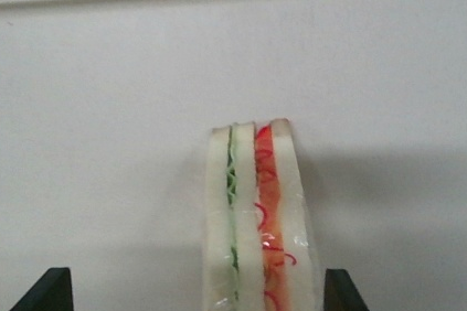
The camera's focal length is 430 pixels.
<question>Which is closer to the end-of-arm tool, the sandwich at 253,254 or the tray at 77,111? Tell me briefly.</question>
<answer>The nearer one: the sandwich.</answer>
